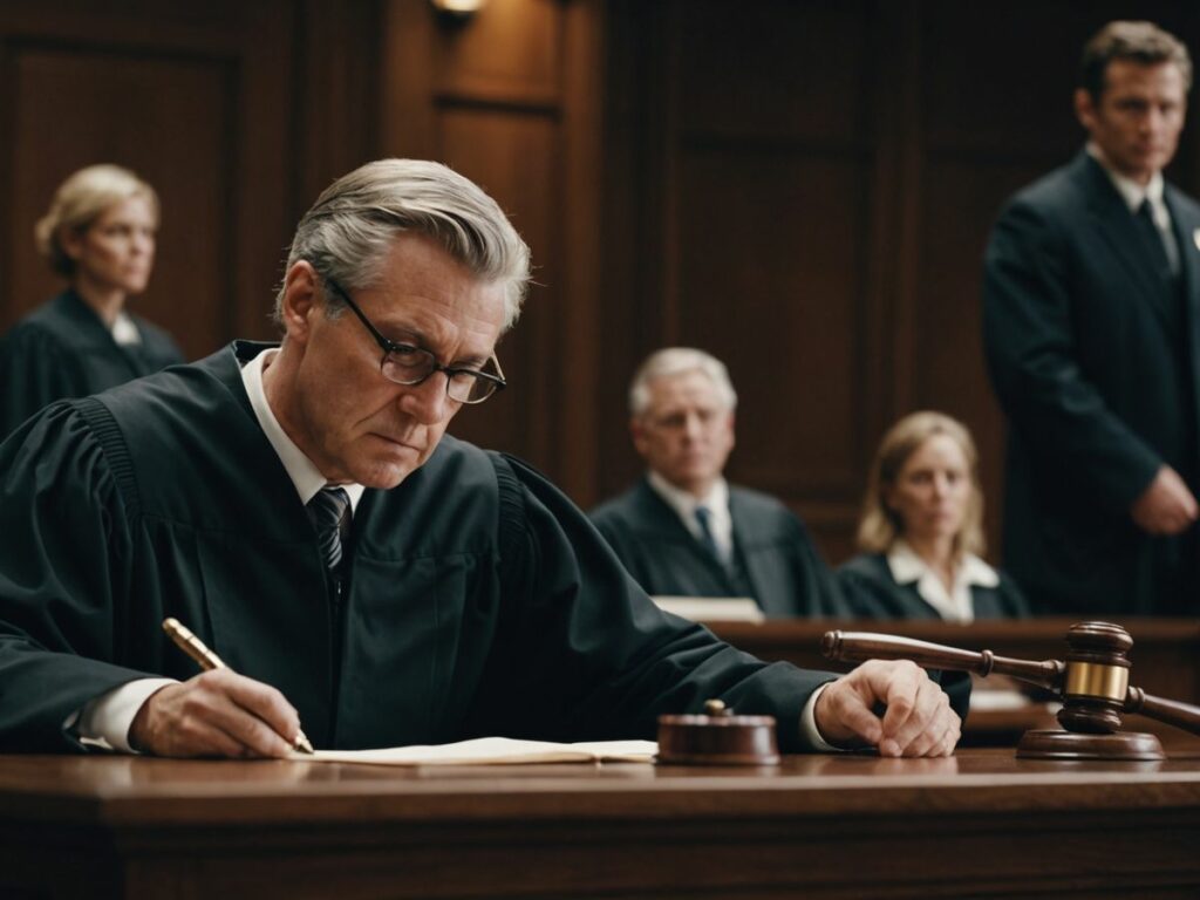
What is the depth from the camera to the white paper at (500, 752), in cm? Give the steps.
Edges: (301, 754), (658, 754)
True size parallel to the image plane ~ 39.3 cm
Size in pixels = 658 - 301 = 357 px
Focal length ~ 1970 px
Depth = focal length * true size / size in pixels = 1970 * 39.3 / 357 = 216.9 cm
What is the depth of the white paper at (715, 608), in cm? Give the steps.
Edges: (661, 608), (762, 611)
True size parallel to the image plane ~ 28.7 cm
Size in pixels = sqrt((762 - 661)**2 + (611 - 608)**2) = 101 px
Depth = focal length * true size / size in pixels = 1970 * 28.7 / 101 = 559.8 cm
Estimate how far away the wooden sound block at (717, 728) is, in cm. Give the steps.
Edges: (657, 732), (776, 732)
True size parallel to the image plane ~ 12.9 cm
Size in pixels = 776 - 657 = 119 px
Depth = focal length * true size / size in pixels = 1970 * 12.9 / 119 = 213.6 cm
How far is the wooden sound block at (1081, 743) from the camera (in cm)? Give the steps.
Edges: (1019, 743), (1162, 748)
True size parallel to the image plane ~ 17.9 cm
Size in pixels = sqrt((1162 - 1019)**2 + (748 - 743)**2) = 143 px
Depth = focal length * true size / size in pixels = 1970 * 17.9 / 143 = 246.6 cm
